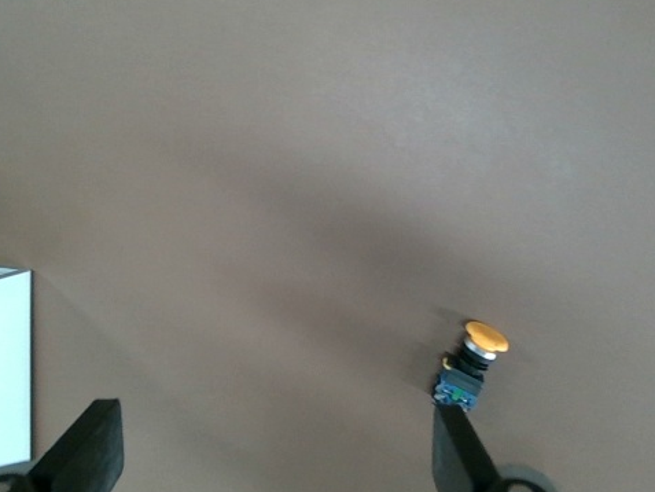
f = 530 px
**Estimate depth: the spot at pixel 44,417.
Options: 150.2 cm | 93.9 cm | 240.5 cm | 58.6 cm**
58.6 cm

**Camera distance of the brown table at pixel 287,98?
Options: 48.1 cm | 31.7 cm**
48.1 cm

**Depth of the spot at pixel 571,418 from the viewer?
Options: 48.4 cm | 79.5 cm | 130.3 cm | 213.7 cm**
48.4 cm

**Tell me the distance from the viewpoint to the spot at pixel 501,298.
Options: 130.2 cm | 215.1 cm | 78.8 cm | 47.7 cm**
47.7 cm

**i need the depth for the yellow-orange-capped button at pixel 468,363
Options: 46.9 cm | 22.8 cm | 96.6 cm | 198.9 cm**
46.9 cm

